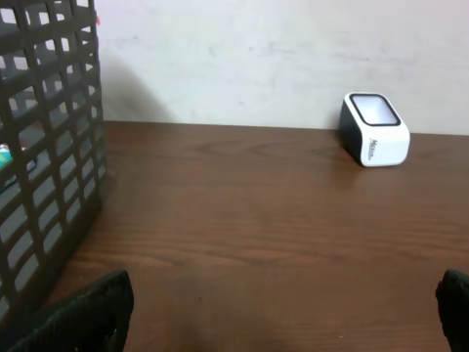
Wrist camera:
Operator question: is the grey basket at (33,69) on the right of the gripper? no
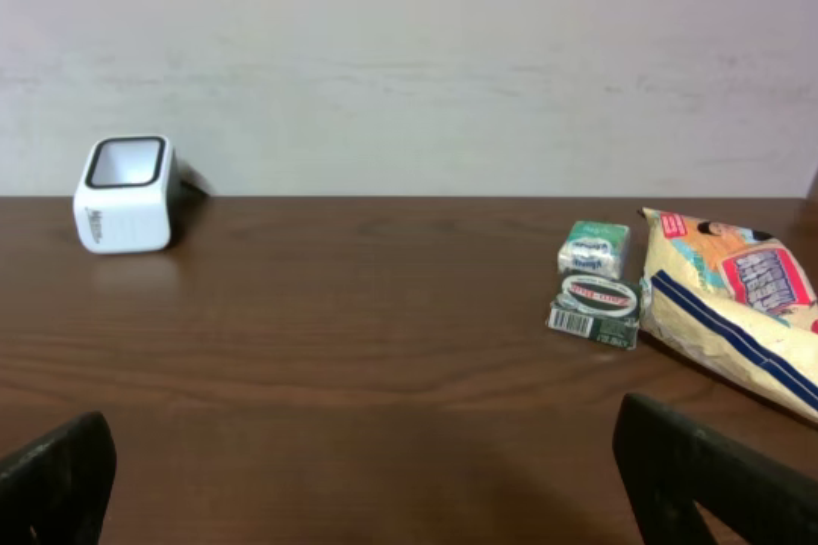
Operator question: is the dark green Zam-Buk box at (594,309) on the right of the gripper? yes
